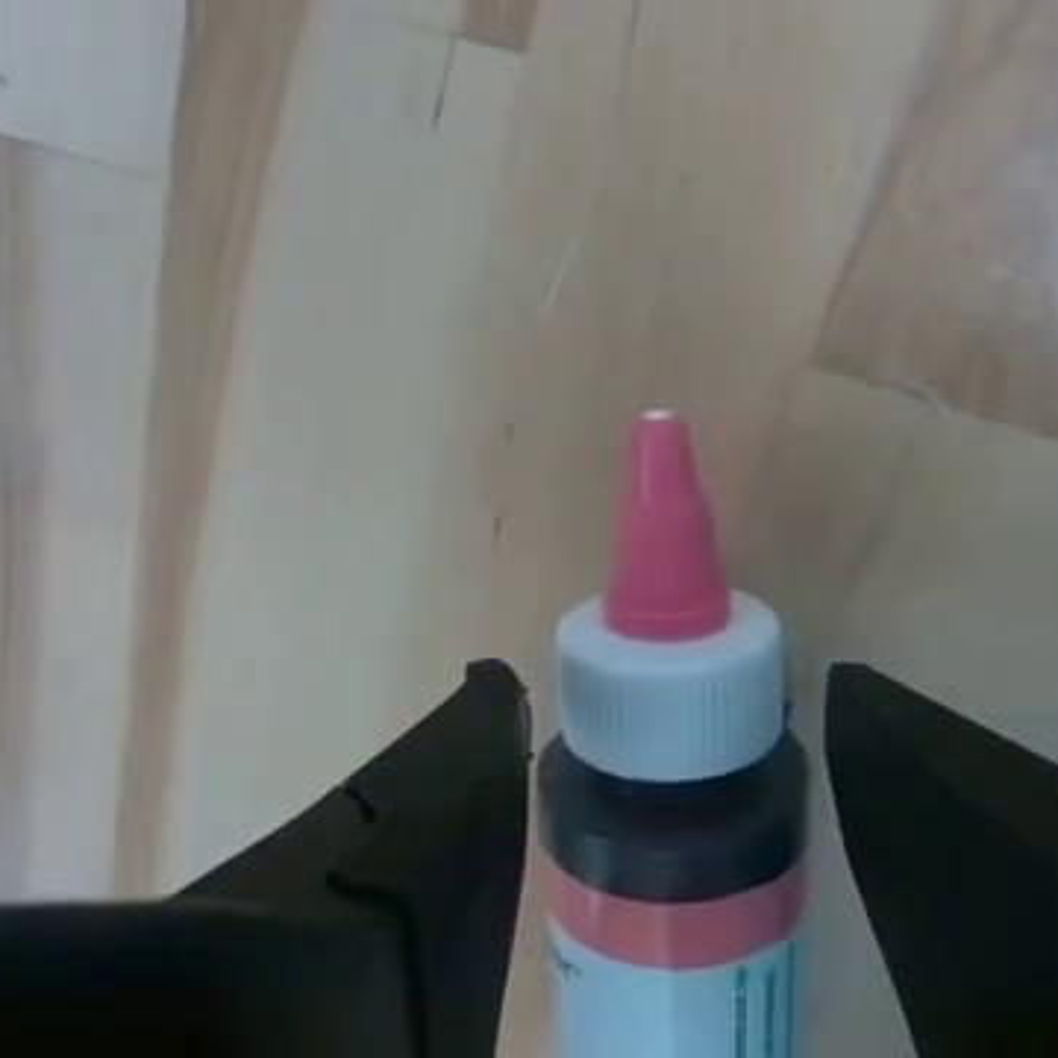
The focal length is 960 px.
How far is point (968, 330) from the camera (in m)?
0.116
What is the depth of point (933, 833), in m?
0.079
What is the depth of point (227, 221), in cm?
12.6
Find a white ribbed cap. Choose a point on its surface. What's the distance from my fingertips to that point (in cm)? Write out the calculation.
Where the fingertips would meet: pixel (681, 696), depth ≈ 10.9 cm
White ribbed cap: pixel (674, 715), depth ≈ 9.9 cm
Ahead = object depth - fingertip depth = 9.9 - 10.9 = -1.0 cm
Right of the fingertips ≈ -0.2 cm
Down from the fingertips ≈ 0.0 cm
Straight-line distance = √(ahead² + right² + down²) = √((-1.0)² + (-0.2)² + 0.0²) = 1.0 cm
